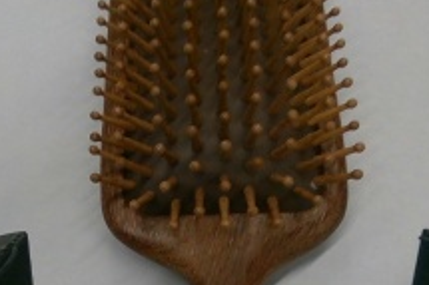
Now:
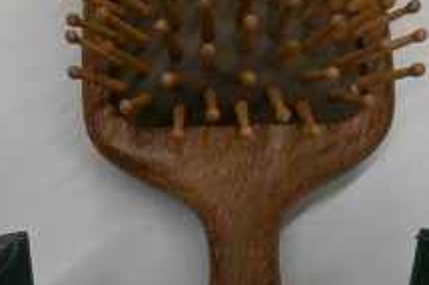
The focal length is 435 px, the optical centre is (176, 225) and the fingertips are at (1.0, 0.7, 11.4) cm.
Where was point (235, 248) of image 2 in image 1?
out of view
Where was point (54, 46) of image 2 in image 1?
[79, 153]
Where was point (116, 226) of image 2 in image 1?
out of view
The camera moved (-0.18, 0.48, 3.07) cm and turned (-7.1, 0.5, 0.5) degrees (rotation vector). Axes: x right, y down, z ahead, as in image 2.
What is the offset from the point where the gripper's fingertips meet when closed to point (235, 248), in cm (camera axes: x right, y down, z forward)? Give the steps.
Same point in image 1: out of view, so can't triangulate
Depth by eye ≈ 10.5 cm
Right of the camera = (x − centre x) × depth / focal length = (235 − 176) × 10.5 / 435 = 1.4 cm
Down from the camera = (y − centre y) × depth / focal length = (248 − 225) × 10.5 / 435 = 0.6 cm
From the fingertips = (right, down, depth) − fingertips = (1.4, 0.6, 10.5) − (1.0, 0.7, 11.4) = (0.4, -0.1, -0.9) cm
Would closing now pinch that exact spot? yes
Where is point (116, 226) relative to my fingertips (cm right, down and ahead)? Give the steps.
Same point in image 1: out of view, so can't triangulate
Depth by eye ≈ 12.2 cm
Right of the camera = (x − centre x) × depth / focal length = (116 − 176) × 12.2 / 435 = -1.7 cm
Down from the camera = (y − centre y) × depth / focal length = (226 − 225) × 12.2 / 435 = 0.0 cm
From the fingertips = (right, down, depth) − fingertips = (-1.7, 0.0, 12.2) − (1.0, 0.7, 11.4) = (-2.7, -0.7, 0.8) cm
Would closing now pinch that exact spot? maybe
